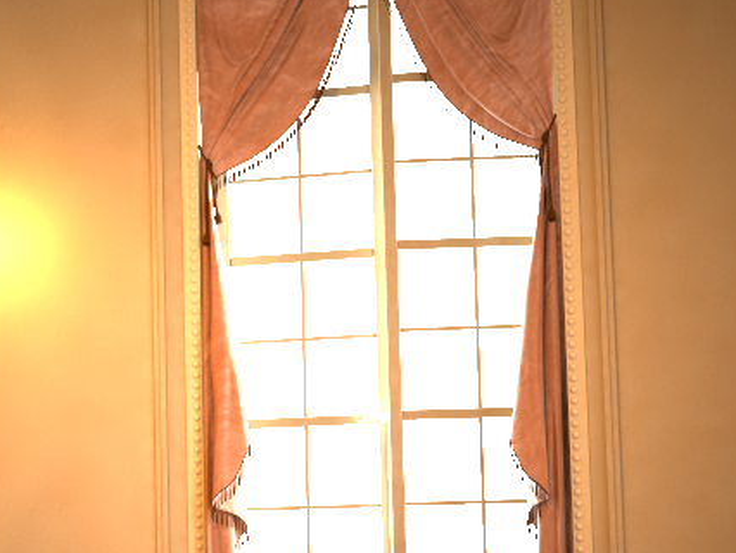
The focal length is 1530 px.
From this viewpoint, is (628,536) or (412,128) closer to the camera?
(628,536)

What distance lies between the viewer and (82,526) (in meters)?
5.40

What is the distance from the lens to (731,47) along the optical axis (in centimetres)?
519

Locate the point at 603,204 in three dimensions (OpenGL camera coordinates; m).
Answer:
(0.80, 0.24, -5.31)

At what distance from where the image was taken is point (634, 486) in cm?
513

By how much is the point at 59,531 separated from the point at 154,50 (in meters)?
1.80

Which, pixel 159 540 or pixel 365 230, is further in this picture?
pixel 365 230

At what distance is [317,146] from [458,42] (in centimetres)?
67

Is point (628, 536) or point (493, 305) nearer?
point (628, 536)

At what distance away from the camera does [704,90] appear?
17.1ft

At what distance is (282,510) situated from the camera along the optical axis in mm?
5666

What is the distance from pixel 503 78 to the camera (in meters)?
5.53

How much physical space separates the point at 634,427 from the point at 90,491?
193 cm

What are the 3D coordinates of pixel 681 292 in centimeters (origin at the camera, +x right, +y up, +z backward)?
(103, -6, -516)

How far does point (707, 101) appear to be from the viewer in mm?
5215

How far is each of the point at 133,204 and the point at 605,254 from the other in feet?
5.60

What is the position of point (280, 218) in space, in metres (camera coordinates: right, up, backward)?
(-0.33, 0.22, -5.85)

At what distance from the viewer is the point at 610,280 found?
526 cm

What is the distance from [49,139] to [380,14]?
1.30m

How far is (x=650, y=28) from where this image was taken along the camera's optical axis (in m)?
5.35

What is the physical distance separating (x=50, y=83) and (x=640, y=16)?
2113mm
